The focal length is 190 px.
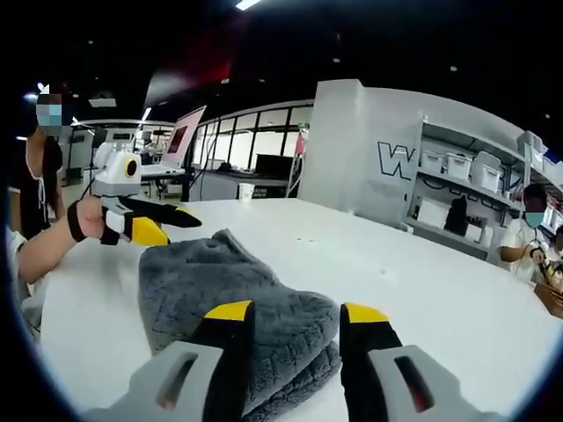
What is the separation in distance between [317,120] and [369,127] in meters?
0.803

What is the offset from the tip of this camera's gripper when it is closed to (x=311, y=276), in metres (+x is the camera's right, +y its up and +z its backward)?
(0.024, -0.046, -0.193)

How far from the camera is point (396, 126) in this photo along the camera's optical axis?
81.81 inches

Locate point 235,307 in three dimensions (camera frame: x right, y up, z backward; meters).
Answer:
(-0.032, -0.049, -0.092)

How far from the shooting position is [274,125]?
3931 millimetres

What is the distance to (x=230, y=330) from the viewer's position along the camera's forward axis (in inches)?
2.68

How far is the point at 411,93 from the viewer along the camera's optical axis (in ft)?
5.966

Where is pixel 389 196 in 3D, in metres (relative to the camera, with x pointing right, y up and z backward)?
(1.323, 0.318, -2.284)

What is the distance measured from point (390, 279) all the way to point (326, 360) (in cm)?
28.5

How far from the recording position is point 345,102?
2231 mm

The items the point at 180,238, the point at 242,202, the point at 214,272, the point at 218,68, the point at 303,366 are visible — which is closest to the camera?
the point at 303,366

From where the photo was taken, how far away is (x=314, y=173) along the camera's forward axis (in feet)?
8.784

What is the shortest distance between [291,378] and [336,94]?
3.029m

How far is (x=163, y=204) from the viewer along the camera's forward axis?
236 millimetres

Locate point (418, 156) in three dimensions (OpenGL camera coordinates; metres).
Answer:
(1.283, 0.650, -1.496)

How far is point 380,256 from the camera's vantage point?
465 millimetres

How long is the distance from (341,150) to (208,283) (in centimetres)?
257.0

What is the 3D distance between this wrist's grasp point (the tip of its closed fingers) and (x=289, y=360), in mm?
52

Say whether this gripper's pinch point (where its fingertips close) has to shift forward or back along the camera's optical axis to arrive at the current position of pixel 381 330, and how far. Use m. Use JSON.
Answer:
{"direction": "back", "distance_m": 0.060}

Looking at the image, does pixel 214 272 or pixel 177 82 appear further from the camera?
pixel 177 82

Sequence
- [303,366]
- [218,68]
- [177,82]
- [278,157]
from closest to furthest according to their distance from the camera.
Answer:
1. [303,366]
2. [218,68]
3. [177,82]
4. [278,157]

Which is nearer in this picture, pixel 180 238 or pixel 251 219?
pixel 180 238

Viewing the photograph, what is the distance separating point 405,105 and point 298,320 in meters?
2.965

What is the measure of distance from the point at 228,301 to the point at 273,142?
4.250 metres

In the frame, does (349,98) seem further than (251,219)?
Yes

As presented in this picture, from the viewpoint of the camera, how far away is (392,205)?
2271 millimetres

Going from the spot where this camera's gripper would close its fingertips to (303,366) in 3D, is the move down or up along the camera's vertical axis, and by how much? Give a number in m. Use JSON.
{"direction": "down", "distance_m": 0.054}
